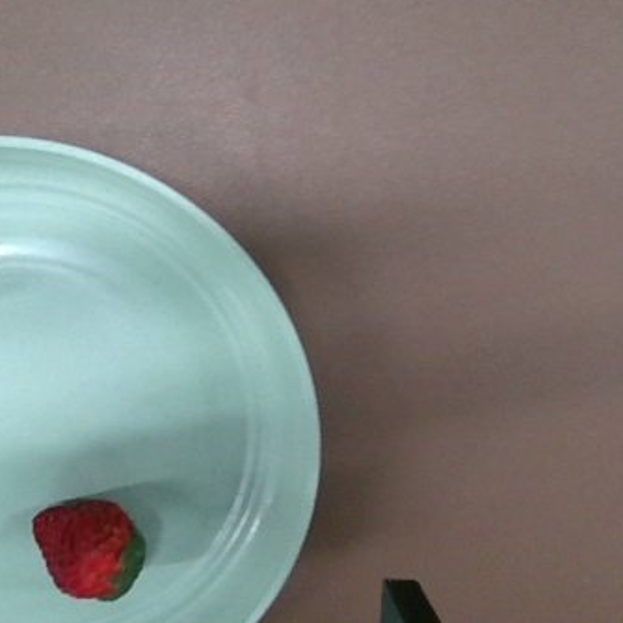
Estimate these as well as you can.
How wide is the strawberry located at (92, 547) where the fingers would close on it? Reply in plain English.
The estimated width of the strawberry located at (92, 547) is 31 mm.
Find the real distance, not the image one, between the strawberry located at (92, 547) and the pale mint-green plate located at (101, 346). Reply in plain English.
The vector from the strawberry located at (92, 547) to the pale mint-green plate located at (101, 346) has a length of 65 mm.
